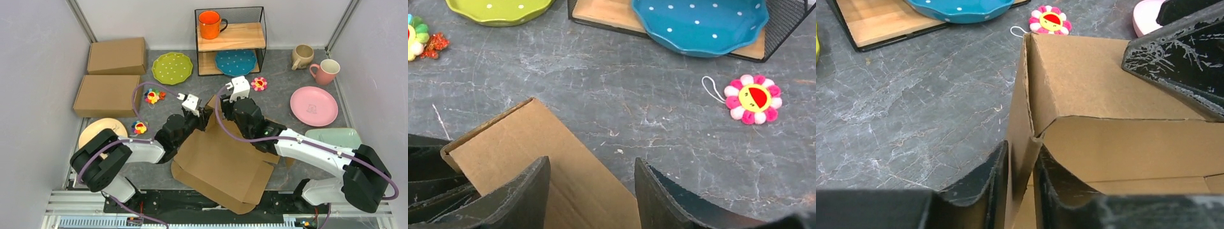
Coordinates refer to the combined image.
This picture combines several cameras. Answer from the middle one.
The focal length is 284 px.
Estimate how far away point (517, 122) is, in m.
0.17
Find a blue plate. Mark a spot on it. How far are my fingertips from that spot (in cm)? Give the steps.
Where the fingertips would meet: at (592, 164), depth ≈ 14.9 cm
Blue plate: at (698, 1), depth ≈ 42.5 cm
Ahead = object depth - fingertip depth = 42.5 - 14.9 = 27.6 cm
Right of the fingertips ≈ 15.8 cm
Down from the fingertips ≈ -20.7 cm
Straight-line distance = √(ahead² + right² + down²) = √(27.6² + 15.8² + (-20.7)²) = 37.9 cm
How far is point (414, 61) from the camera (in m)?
0.40
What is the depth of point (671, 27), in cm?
40.2
